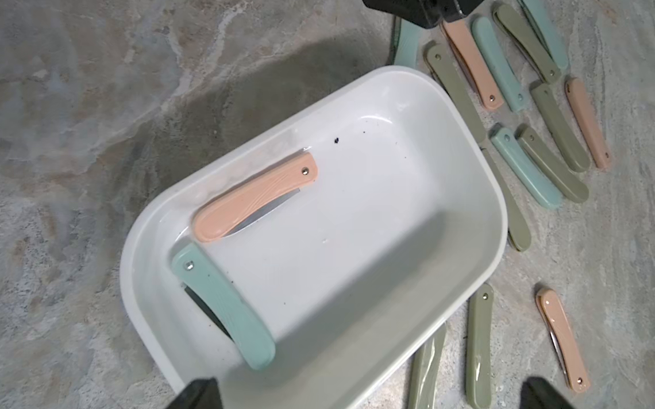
Find the depth of pixel x=483, y=369.
=> 33.0cm
Find the depth of pixel x=180, y=320.
=> 27.8cm
Find the depth of pixel x=290, y=335.
=> 29.7cm
Find the depth of pixel x=507, y=401.
=> 34.5cm
Find the depth of pixel x=194, y=219.
=> 28.0cm
Find the depth of pixel x=496, y=316.
=> 34.9cm
